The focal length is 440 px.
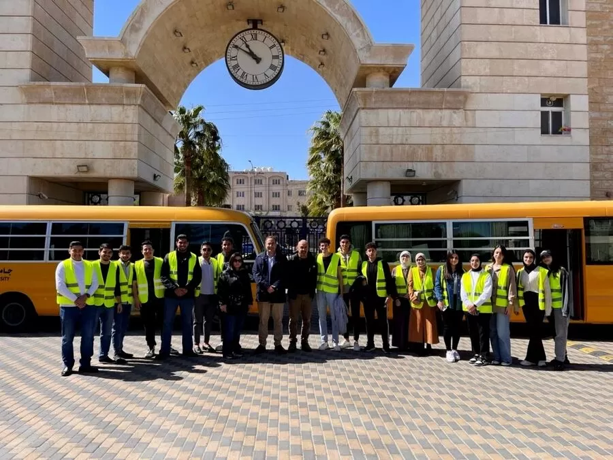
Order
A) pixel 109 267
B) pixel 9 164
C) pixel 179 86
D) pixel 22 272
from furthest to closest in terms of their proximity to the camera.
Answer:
pixel 179 86 → pixel 9 164 → pixel 22 272 → pixel 109 267

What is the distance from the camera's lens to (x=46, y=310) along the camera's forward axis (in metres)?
10.1

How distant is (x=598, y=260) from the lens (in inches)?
378

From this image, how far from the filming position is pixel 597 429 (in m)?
4.89

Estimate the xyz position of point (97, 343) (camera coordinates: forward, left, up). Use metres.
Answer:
(9.15, 4.32, -2.33)

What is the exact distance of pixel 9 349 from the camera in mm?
8422

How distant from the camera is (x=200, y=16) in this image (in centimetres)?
1703

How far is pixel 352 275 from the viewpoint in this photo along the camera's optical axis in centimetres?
841

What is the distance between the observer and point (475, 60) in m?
15.5

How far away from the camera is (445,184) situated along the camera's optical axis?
16797 mm

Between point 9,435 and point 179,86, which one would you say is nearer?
point 9,435

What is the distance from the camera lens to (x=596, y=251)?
9.62m

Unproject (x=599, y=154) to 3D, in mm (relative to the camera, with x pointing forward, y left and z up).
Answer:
(16312, -10781, 2780)

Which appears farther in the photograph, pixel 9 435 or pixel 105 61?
pixel 105 61

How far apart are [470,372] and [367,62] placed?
1175 cm

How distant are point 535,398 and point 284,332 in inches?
222

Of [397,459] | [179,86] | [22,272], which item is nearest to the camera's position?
[397,459]

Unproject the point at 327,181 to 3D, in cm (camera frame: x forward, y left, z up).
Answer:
(2745, -129, 299)

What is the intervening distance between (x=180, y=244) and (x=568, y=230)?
27.2ft

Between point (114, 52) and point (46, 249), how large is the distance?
8132 millimetres

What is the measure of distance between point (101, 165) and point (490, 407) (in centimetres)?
1420

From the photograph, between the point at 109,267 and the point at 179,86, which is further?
the point at 179,86

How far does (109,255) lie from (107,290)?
1.94 feet
